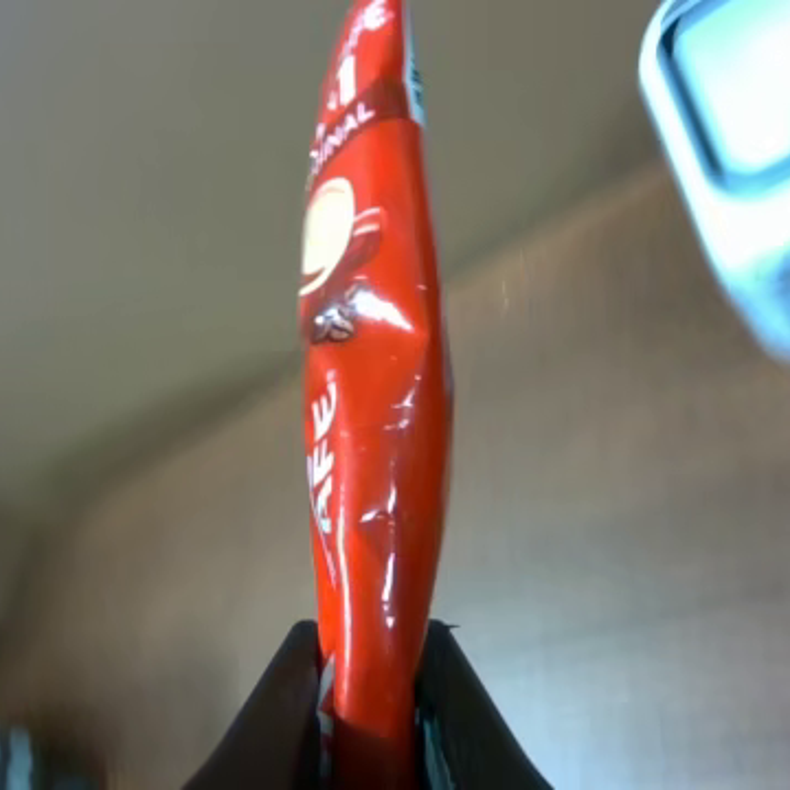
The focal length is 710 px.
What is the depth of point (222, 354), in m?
0.543
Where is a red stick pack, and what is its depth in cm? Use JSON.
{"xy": [376, 382], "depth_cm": 8.5}
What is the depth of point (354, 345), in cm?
8.8
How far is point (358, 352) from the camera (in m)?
0.087
